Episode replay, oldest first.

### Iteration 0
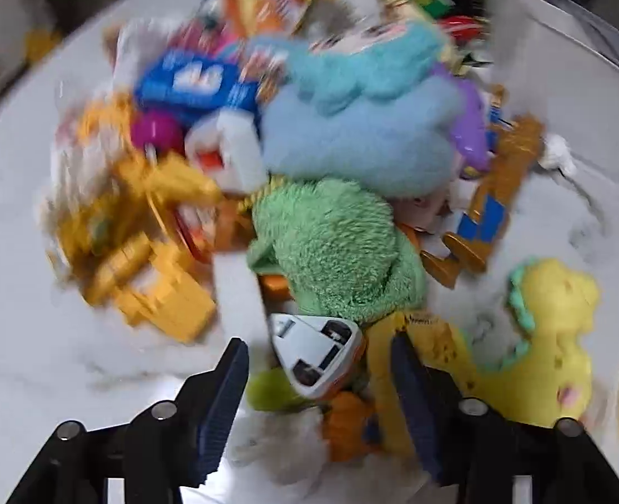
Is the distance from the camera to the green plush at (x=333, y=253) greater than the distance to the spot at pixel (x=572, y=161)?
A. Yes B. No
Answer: B

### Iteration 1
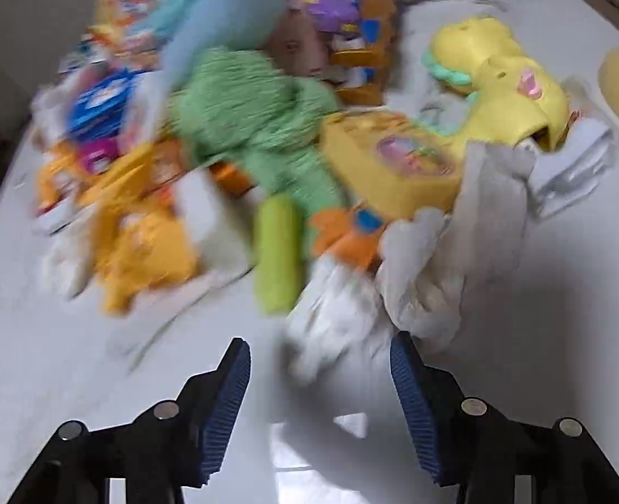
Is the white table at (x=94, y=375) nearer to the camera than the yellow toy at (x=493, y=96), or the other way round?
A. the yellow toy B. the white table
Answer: A
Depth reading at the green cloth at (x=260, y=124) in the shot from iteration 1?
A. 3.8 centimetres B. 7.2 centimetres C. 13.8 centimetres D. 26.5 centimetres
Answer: C
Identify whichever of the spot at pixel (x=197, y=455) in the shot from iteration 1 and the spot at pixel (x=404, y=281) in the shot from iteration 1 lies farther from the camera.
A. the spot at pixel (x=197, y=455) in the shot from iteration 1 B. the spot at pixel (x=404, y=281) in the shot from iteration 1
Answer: B
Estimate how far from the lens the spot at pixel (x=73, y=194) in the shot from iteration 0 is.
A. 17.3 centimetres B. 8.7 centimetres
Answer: A
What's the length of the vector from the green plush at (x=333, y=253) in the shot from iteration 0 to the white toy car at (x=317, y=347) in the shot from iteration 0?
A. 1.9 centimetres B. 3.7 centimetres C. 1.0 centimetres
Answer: B
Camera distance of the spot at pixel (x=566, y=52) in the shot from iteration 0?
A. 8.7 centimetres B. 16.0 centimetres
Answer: B
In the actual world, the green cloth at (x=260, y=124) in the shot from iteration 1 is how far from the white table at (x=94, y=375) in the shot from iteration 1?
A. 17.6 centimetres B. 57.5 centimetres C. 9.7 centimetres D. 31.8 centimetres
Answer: A
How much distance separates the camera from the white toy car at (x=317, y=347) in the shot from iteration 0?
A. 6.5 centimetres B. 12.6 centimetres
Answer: B
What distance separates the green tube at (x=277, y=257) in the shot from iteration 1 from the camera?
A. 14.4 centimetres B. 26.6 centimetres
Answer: A
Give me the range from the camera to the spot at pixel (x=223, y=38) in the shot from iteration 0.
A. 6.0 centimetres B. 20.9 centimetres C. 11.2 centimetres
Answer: B
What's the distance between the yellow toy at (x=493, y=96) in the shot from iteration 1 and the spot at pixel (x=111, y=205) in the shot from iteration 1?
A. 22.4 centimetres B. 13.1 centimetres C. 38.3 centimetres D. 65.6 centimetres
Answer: A
